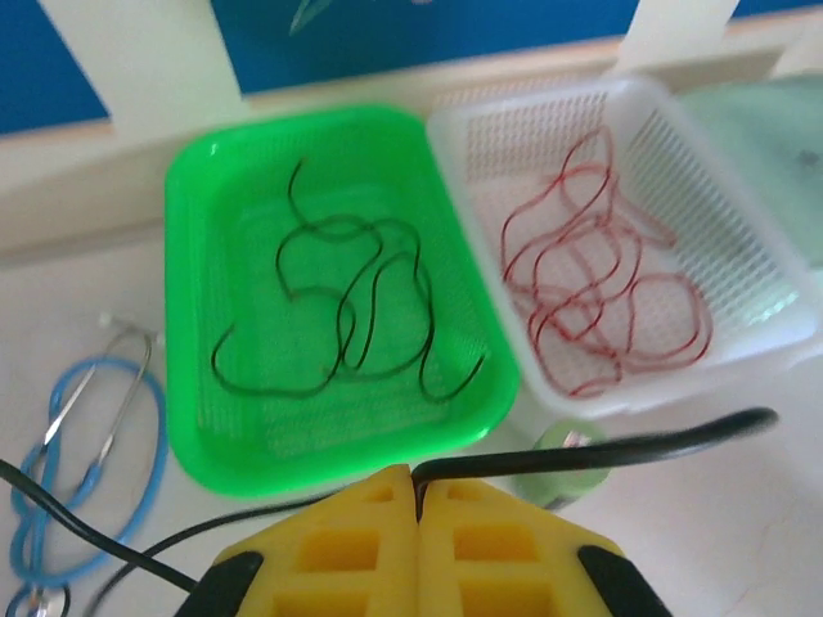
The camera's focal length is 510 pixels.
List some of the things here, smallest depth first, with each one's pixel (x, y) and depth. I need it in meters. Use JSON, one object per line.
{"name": "green tape roll", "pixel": [552, 491], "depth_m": 0.351}
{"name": "blue stethoscope", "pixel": [43, 593], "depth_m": 0.389}
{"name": "white plastic basket", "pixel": [764, 305], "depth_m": 0.446}
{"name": "green plastic basket", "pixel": [440, 375], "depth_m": 0.482}
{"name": "thin black wire", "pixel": [333, 228], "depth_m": 0.568}
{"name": "red wire", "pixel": [583, 216], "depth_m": 0.572}

